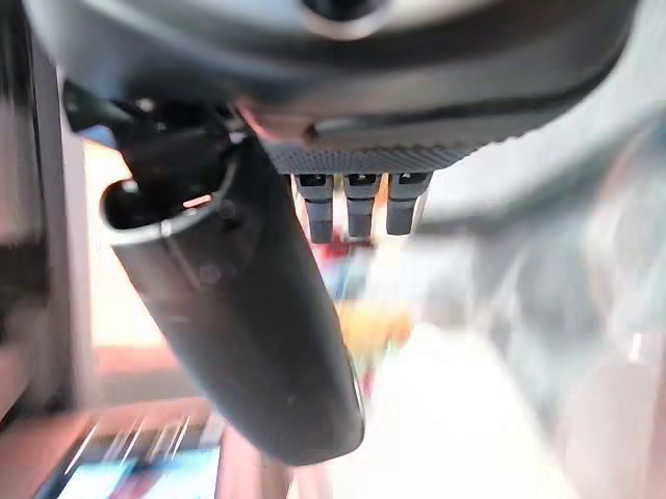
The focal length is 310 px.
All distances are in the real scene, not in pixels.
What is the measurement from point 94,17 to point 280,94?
0.03 m

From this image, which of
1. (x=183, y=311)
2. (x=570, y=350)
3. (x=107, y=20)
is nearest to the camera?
(x=107, y=20)

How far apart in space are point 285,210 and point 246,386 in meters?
0.04

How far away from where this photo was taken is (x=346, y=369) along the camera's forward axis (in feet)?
0.33

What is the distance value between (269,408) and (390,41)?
8.4 centimetres

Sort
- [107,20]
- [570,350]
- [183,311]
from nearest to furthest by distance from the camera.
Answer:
1. [107,20]
2. [183,311]
3. [570,350]

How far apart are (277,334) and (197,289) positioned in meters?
0.02

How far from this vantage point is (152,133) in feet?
0.18

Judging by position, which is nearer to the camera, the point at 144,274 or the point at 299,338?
the point at 144,274

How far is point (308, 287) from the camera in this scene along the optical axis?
7.5 centimetres

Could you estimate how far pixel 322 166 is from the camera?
8.4cm

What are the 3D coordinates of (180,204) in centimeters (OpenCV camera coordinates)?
(-2.9, -1.0, 6.0)

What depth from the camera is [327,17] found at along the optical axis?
4.0 cm

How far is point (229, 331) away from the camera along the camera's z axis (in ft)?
0.21

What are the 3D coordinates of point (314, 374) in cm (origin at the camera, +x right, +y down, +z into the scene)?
(-0.5, 3.2, 8.5)

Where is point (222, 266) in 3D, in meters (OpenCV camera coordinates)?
(-0.020, 0.001, 0.056)

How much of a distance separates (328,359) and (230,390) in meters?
0.03

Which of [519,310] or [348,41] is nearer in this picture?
[348,41]

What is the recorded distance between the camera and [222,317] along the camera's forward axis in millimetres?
62

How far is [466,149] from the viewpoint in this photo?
6.5 centimetres

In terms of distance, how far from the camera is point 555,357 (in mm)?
280

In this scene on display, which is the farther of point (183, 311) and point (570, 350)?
point (570, 350)

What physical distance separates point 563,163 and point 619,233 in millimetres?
76
